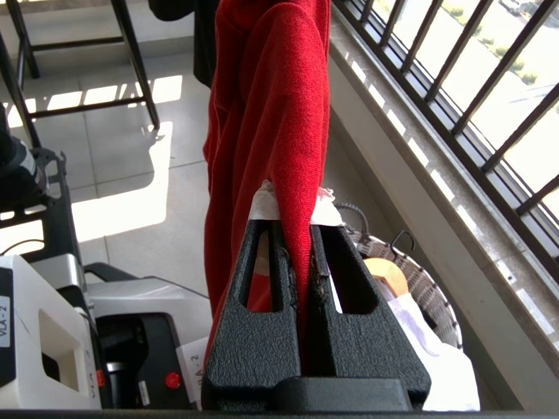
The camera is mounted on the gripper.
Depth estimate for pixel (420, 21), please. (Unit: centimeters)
About 105.7 cm
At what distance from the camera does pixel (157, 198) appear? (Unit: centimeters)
About 118.8 cm
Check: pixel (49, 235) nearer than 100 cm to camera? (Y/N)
Y
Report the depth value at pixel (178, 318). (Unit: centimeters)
About 73.4 cm
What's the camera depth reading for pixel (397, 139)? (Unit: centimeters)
About 106.2 cm
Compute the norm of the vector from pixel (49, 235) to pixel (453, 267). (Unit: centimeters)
About 92.5 cm
